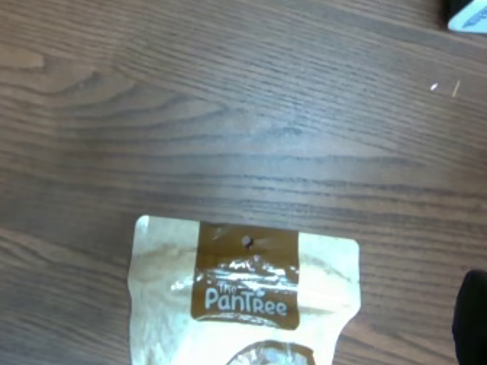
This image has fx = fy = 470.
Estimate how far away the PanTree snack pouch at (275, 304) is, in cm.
32.2
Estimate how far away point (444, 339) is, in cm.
9.0
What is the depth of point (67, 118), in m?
0.331
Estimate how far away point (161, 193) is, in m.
0.330
